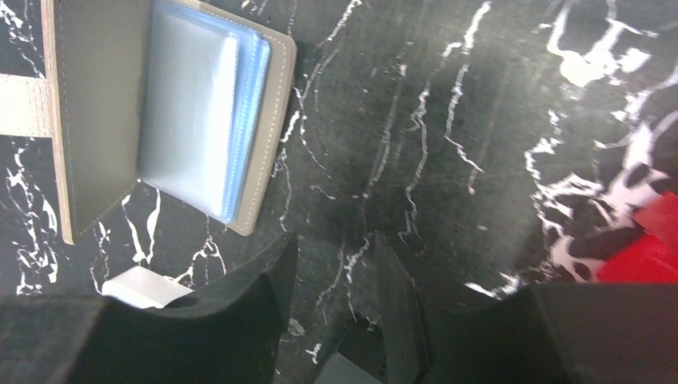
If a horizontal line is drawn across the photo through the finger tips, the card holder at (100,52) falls above it.
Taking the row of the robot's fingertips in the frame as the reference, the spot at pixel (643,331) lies below it.
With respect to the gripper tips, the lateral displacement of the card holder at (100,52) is 9.4 centimeters left.
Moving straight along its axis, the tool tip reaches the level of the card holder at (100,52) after 5.3 centimeters.
